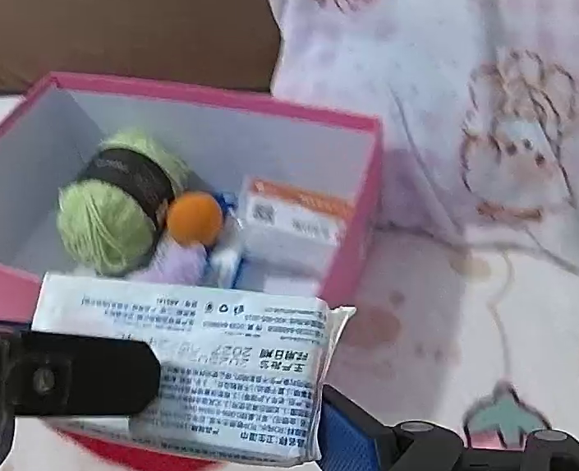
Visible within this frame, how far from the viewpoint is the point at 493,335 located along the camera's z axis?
394 millimetres

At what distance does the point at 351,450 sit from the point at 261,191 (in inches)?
12.85

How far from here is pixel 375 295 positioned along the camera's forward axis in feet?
1.40

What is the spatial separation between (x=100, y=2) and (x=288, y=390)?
1.675 feet

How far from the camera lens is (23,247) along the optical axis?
18.09 inches

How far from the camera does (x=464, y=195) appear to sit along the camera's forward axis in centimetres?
43.0

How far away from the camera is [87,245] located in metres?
0.41

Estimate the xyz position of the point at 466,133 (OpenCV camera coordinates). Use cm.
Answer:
(12.5, -7.0, 41.3)

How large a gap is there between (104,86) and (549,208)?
34.4cm

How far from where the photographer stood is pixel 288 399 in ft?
0.40

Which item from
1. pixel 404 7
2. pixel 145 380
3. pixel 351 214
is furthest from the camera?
pixel 404 7

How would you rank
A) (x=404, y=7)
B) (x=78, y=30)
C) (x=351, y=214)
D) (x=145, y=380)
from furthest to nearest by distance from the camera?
(x=78, y=30), (x=404, y=7), (x=351, y=214), (x=145, y=380)

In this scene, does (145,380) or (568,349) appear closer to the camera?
(145,380)

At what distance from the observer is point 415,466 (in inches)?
3.39

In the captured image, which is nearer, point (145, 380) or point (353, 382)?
point (145, 380)

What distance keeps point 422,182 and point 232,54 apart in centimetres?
21.0

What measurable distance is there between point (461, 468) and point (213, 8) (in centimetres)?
48.8

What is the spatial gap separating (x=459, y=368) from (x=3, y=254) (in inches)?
13.57

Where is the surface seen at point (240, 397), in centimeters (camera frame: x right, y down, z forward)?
(-1.0, 3.3, 12.4)

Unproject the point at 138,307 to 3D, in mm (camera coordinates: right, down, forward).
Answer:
(-33, 16, 134)

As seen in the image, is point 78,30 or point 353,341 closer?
point 353,341

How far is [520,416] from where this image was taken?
0.35 meters

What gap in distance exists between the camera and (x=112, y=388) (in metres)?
0.11
